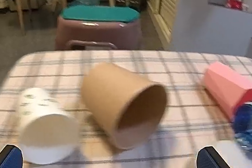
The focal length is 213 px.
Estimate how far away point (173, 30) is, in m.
1.257
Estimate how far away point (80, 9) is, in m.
0.857
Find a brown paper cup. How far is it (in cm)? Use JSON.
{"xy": [124, 106], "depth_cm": 21.1}
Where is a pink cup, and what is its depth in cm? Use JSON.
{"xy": [229, 89], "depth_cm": 28.0}
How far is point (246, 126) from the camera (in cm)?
25.4
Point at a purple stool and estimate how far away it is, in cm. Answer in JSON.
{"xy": [98, 29], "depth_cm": 73.9}
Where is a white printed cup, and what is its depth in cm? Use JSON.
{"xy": [45, 127], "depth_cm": 21.1}
